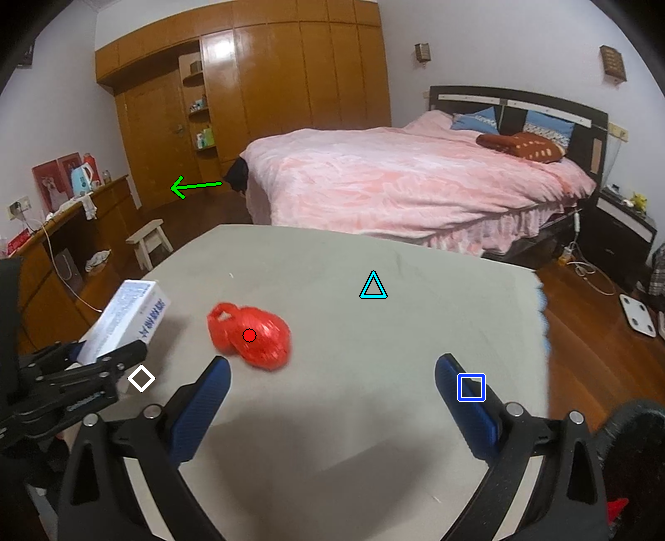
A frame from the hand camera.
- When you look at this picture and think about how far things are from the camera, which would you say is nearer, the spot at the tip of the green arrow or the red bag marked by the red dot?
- The red bag marked by the red dot.
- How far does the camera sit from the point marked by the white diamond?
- 19.8 cm.
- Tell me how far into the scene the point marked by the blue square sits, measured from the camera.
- 8.0 cm.
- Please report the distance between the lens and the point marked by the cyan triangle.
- 28.3 cm.
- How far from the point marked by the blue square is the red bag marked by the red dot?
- 15.6 cm.
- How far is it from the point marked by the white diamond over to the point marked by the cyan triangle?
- 27.7 cm.
